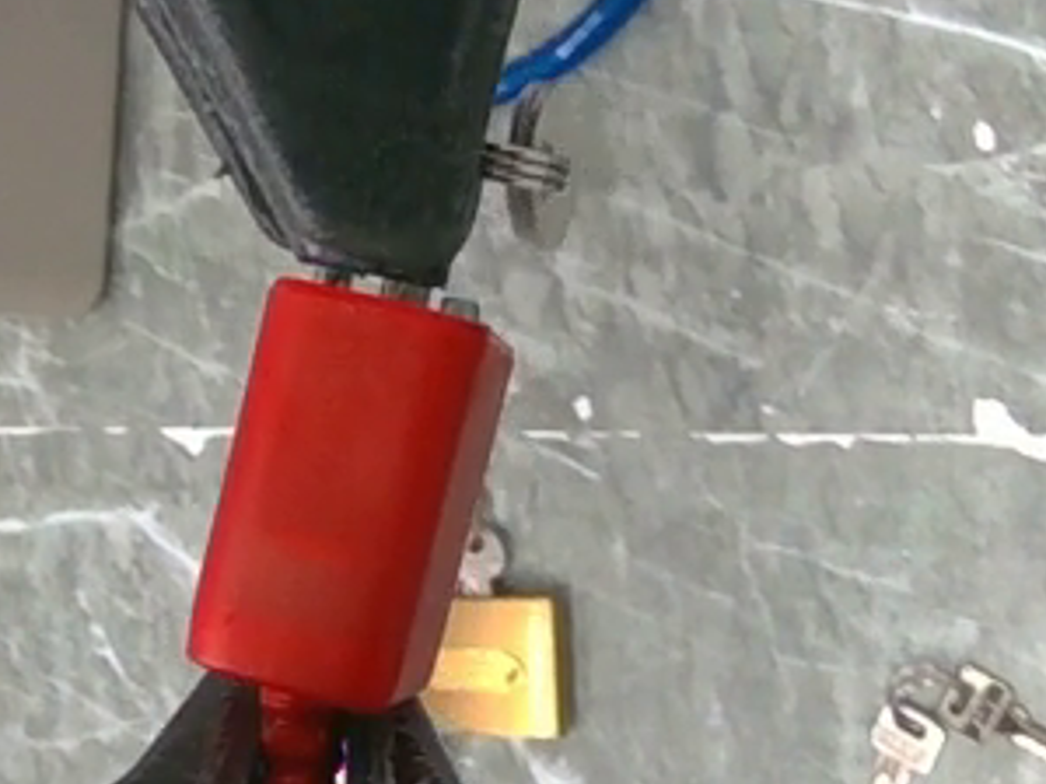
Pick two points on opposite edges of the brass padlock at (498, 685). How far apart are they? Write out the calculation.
Real size ≈ 4.5 cm
Edge pixels: (498, 596), (498, 736)
Size in the image = 736 - 596 = 140 px
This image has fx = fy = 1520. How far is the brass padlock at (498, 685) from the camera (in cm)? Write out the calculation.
Distance = focal length × real size / size in the image = 1520 × 4.5 / 140 = 48.9 cm
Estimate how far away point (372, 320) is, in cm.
11.1
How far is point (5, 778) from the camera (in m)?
0.633
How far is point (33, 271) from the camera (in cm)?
55.2
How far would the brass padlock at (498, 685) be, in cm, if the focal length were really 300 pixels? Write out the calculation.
Distance = focal length × real size / size in the image = 300 × 4.5 / 140 = 9.6 cm
